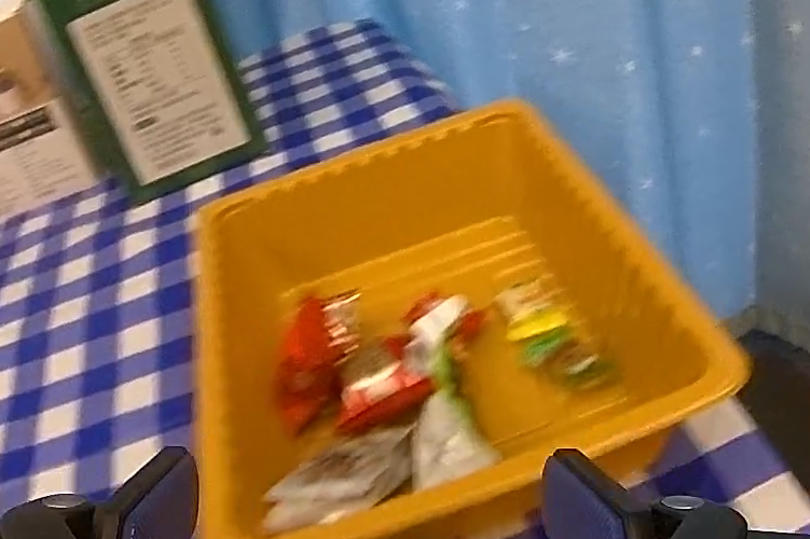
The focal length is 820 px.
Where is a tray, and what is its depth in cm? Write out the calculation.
Location: (632, 237)
Opposite edges: (194, 424), (664, 257)
Span in the image = √((664 - 194)² + (424 - 257)²) = 499 px
True span ≈ 21.5 cm
Distance = focal length · true span / span in the image = 820 · 21.5 / 499 = 35.3 cm
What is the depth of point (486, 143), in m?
0.483
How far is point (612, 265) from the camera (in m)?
0.366
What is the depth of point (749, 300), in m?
1.204
